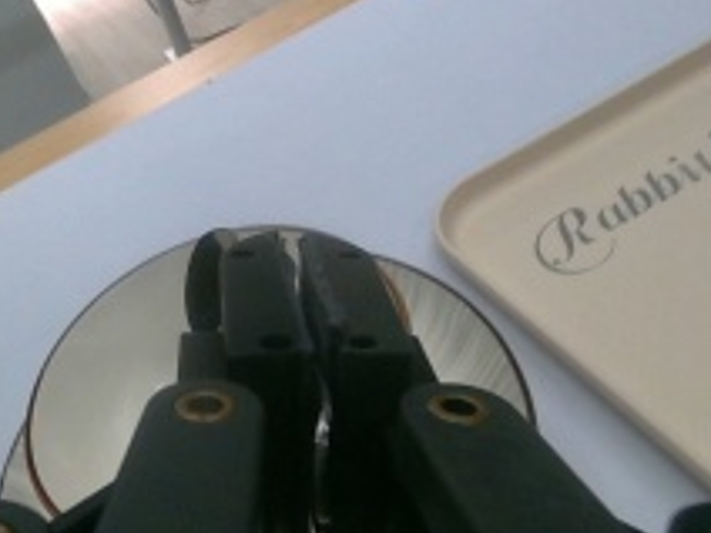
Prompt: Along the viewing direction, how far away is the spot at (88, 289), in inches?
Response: 14.1

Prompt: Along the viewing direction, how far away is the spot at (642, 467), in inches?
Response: 9.3

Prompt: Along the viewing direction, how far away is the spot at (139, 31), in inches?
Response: 90.6

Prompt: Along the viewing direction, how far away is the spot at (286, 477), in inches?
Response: 3.5

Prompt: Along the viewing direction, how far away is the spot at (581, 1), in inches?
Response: 17.5

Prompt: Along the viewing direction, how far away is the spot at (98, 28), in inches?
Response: 94.6

